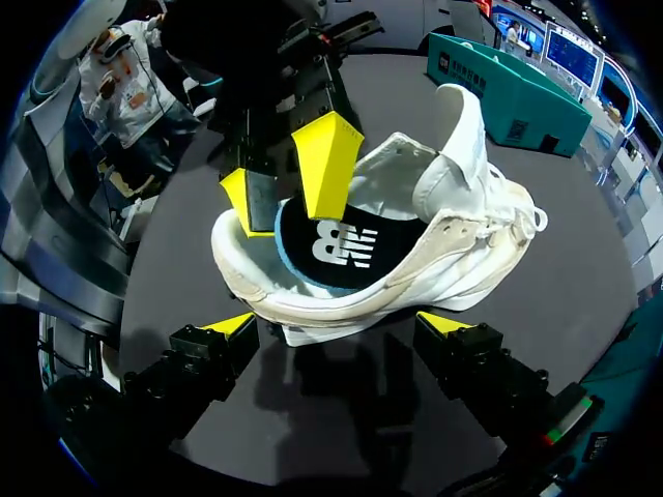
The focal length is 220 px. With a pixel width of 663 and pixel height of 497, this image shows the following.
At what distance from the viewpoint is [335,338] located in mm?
169

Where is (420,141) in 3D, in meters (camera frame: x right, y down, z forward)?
(0.127, -0.147, 0.293)

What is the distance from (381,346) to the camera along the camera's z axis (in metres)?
0.17

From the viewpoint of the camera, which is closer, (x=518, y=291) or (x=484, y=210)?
(x=484, y=210)

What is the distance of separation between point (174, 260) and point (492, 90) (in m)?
0.56

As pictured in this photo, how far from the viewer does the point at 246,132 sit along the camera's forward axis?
0.10m

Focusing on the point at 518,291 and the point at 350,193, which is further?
the point at 518,291

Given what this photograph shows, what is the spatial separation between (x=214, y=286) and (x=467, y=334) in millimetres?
231

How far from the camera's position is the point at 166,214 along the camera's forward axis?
0.914 feet

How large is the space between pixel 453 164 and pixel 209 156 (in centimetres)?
40.1

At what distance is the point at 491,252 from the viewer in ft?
0.45

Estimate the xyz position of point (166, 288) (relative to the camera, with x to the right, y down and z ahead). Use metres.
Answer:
(-0.215, 0.064, 0.213)

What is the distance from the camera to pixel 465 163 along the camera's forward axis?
72 mm

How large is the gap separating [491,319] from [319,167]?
20.4cm

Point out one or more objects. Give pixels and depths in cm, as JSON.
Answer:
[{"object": "shoe", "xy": [456, 233], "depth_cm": 9.7}]

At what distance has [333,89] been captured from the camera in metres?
0.07

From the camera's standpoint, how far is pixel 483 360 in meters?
0.06

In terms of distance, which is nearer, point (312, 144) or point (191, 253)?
point (312, 144)
